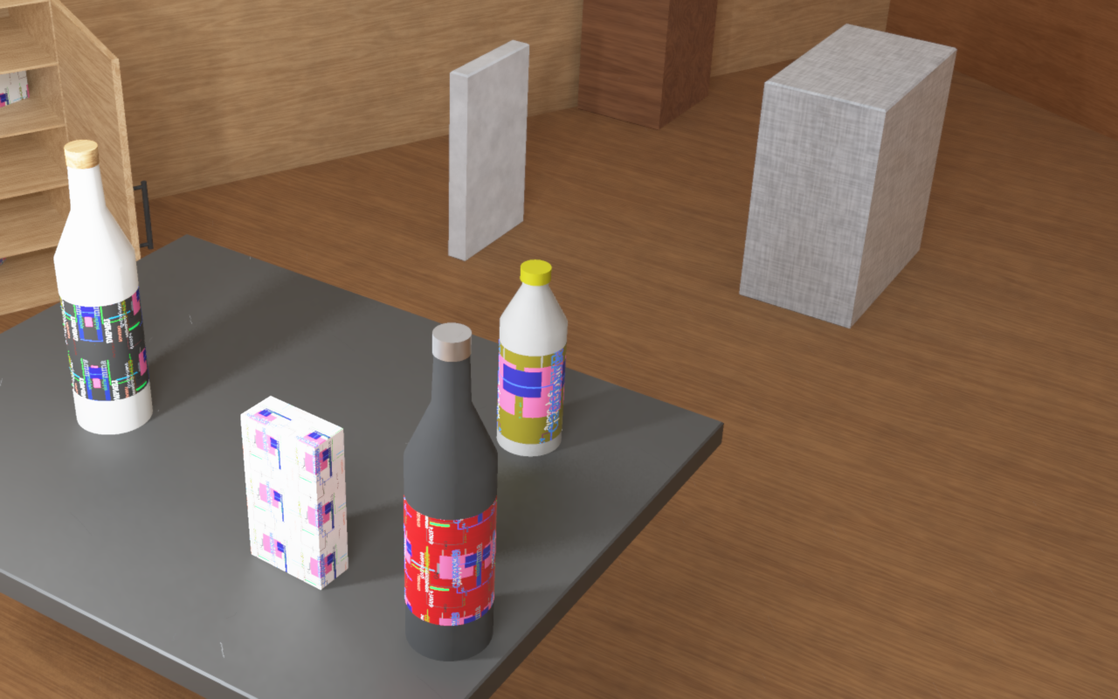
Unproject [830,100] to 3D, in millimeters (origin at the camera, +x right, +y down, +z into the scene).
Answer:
(555, -508, 3117)

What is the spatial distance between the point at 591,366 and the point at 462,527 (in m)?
1.942

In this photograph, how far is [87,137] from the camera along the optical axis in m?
2.989

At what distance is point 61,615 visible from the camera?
1343 mm

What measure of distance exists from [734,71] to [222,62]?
1.669 meters

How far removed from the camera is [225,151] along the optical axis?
12.399ft

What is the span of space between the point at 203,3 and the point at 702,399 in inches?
60.25

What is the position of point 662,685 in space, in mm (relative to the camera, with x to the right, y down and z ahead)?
(160, 520, 2359)

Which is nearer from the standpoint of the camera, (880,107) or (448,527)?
(448,527)

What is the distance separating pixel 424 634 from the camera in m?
1.281

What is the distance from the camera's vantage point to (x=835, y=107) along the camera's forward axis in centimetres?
311.8

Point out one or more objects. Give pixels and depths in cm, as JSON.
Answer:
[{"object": "bottle", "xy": [532, 366], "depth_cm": 149.6}]

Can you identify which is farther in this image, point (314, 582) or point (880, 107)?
point (880, 107)

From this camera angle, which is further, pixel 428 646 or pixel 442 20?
pixel 442 20

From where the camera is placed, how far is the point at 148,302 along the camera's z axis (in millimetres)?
1783

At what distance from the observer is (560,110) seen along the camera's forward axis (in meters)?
4.322

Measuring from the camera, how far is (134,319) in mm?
1509

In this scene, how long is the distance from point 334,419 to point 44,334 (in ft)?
1.231
